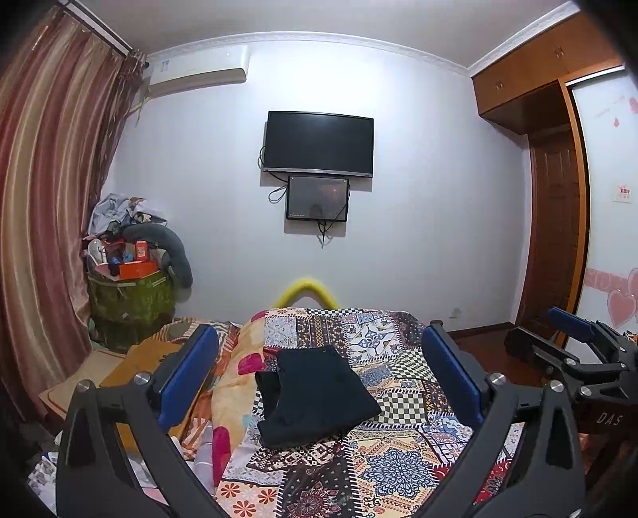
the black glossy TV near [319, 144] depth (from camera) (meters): 1.47
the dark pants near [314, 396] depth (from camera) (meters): 0.49
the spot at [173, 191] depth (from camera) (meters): 1.49
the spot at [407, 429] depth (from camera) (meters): 0.42
